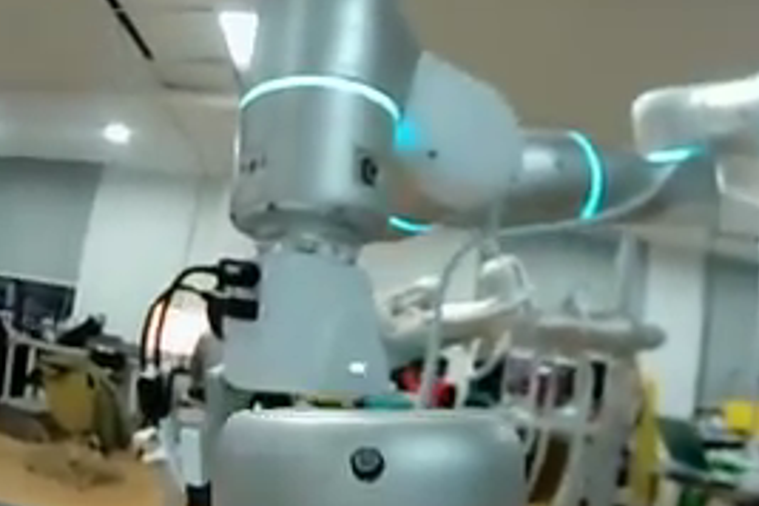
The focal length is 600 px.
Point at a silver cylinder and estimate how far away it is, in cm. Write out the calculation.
Position in the image: (336, 55)
Edges: (245, 84), (399, 115)
Span in pixels = sqrt((399 - 245)^2 + (115 - 84)^2) = 157 px
Physical span ≈ 9.5 cm
Distance = focal length * physical span / span in pixels = 600 * 9.5 / 157 = 36.3 cm
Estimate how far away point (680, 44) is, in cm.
244.7
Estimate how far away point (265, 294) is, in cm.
30.3
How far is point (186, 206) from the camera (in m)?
4.903
